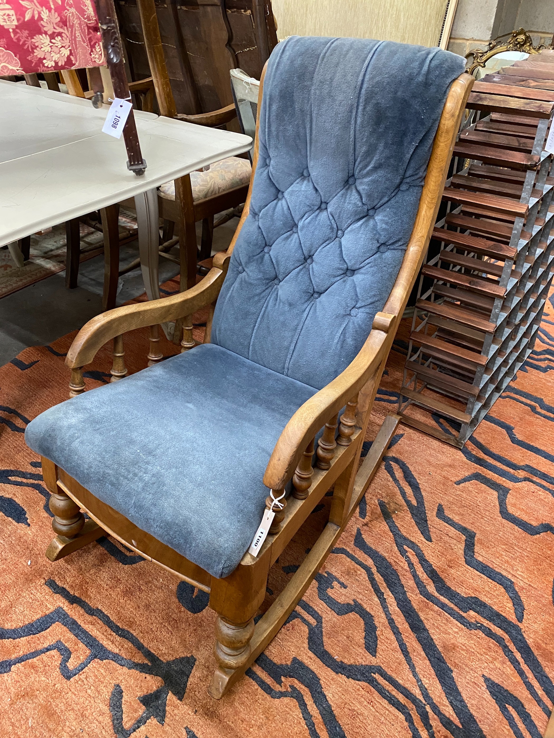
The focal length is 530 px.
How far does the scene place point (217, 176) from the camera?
1973mm

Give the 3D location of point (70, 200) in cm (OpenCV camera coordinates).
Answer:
(-46, -38, 118)

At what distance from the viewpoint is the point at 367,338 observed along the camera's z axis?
3.66ft

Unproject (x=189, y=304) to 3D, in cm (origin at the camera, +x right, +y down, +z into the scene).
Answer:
(-21, -16, 129)

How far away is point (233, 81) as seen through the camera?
5.96ft

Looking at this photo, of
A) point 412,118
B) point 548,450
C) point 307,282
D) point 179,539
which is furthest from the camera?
point 548,450

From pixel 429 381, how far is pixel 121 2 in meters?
1.94

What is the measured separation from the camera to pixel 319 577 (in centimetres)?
131

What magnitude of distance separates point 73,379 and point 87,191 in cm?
45

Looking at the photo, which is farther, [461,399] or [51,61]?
[461,399]

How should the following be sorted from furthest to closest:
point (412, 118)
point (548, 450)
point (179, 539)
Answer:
point (548, 450) > point (412, 118) > point (179, 539)

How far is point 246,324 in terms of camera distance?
134 centimetres

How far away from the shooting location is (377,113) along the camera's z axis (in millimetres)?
1089

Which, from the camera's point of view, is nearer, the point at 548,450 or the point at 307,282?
the point at 307,282

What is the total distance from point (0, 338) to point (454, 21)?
282 cm

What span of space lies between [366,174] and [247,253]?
35cm

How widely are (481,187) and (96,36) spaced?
1.02m

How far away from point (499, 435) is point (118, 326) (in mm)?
1280

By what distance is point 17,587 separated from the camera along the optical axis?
1243mm

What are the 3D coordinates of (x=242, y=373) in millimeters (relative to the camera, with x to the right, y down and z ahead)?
(-82, 12, 1270)

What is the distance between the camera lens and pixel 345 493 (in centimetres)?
130

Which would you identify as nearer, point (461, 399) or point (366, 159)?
point (366, 159)

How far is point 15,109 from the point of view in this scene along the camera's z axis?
1.82m
